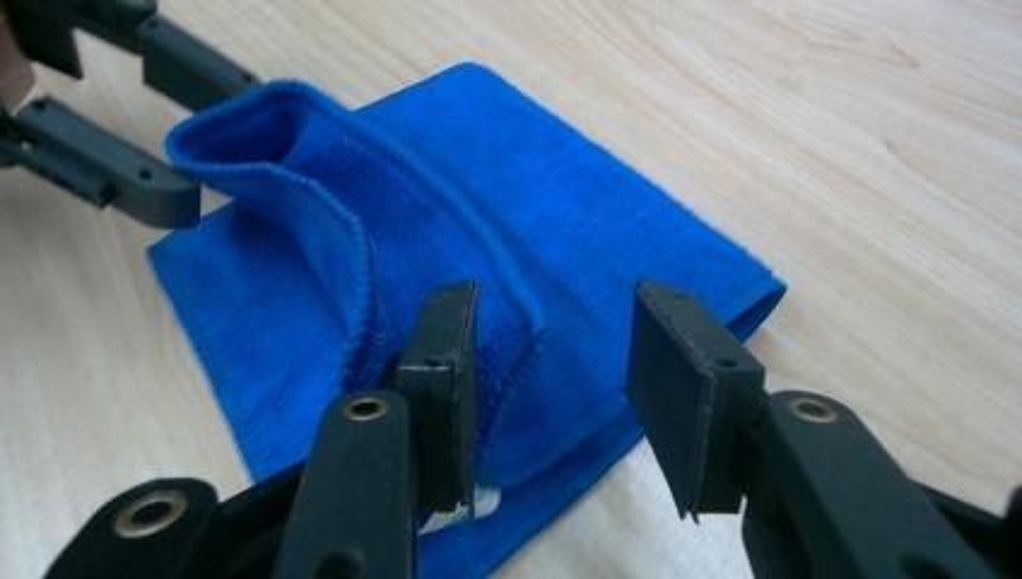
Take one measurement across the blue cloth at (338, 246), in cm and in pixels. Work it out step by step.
Physical span ≈ 14.5 cm
Edge pixels: (177, 129), (621, 453)
Span in pixels = √((621 - 177)² + (453 - 129)²) = 550 px
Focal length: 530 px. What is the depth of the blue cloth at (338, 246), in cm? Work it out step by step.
Depth = focal length × physical span / span in pixels = 530 × 14.5 / 550 = 14.0 cm
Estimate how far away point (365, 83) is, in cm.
24.6
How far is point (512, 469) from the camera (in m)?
0.109
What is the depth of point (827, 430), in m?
0.063
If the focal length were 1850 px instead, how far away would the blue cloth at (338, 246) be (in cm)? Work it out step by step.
Depth = focal length × physical span / span in pixels = 1850 × 14.5 / 550 = 48.8 cm
